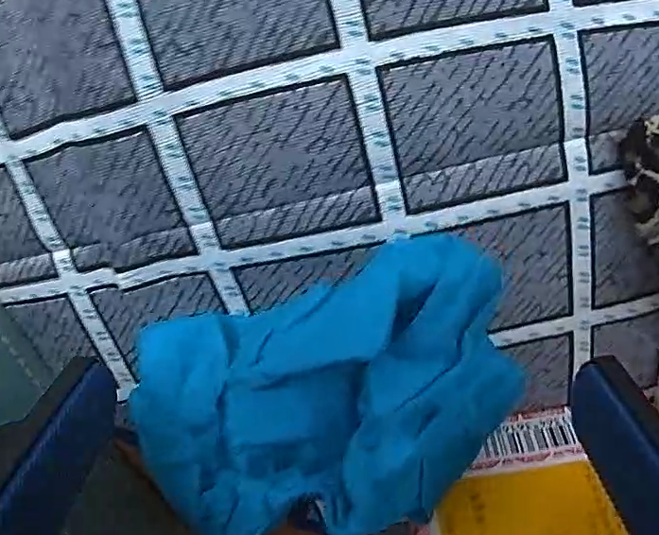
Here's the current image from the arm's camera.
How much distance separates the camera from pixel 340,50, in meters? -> Its depth is about 0.102m.
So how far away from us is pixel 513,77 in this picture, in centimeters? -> Pixel 513,77 sits about 10.3cm away.
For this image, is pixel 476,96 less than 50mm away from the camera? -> No
